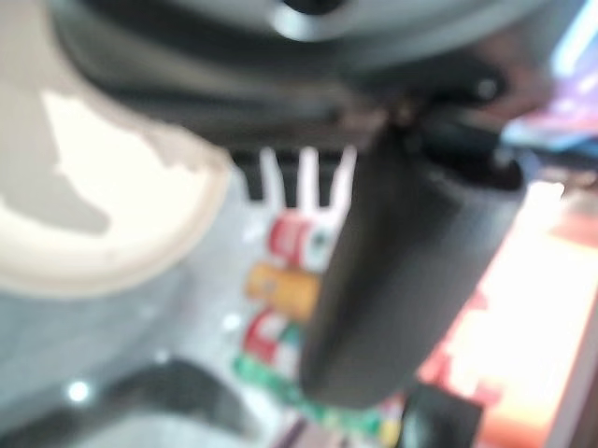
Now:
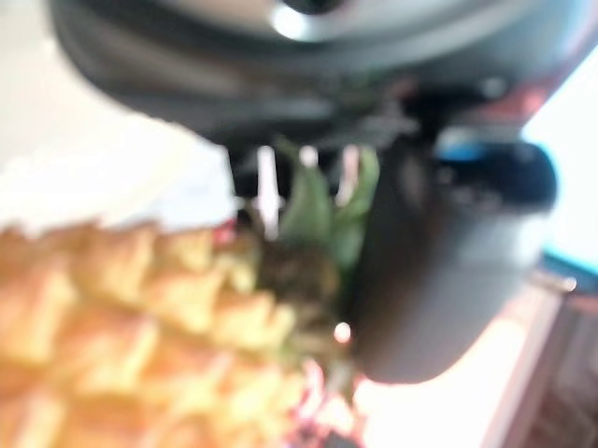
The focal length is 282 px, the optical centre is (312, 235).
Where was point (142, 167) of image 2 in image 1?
[197, 198]
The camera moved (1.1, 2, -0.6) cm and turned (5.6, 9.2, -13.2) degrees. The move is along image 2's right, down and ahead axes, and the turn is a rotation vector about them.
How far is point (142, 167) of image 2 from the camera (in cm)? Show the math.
Match in image 1: (197, 198)
Lens distortion: small
With the camera's turn undone = (197, 198) rotated by (-5.6, -9.2, 13.2) degrees = (152, 191)
Disparity in y = 191 - 167 = 24 px
Pixels from centre = 191 - 235 = -44 px
Depth = (focal length × move down - pixels from centre × move ahead) / disparity = (282 × 2 - (-44) × (-0.6)) / 24 = (564 - 26.4) / 24 = 537.6 / 24 = 22.4 cm
